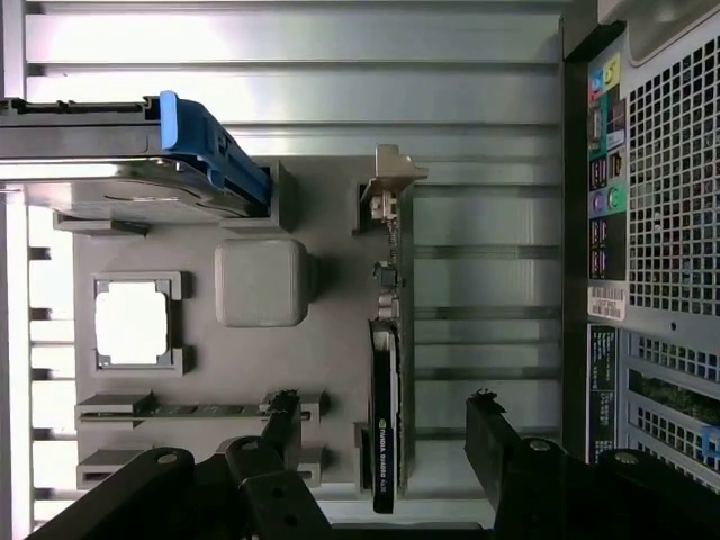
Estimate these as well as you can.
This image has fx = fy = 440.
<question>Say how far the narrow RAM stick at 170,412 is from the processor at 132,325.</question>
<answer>Approximately 5.7 cm.</answer>
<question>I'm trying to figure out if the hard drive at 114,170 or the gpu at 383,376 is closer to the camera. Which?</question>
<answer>The hard drive.</answer>
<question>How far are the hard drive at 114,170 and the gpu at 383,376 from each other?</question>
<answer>Approximately 13.8 cm.</answer>
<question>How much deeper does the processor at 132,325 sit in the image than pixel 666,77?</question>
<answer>Approximately 6.5 cm.</answer>
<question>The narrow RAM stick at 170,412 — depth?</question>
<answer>Approximately 26.7 cm.</answer>
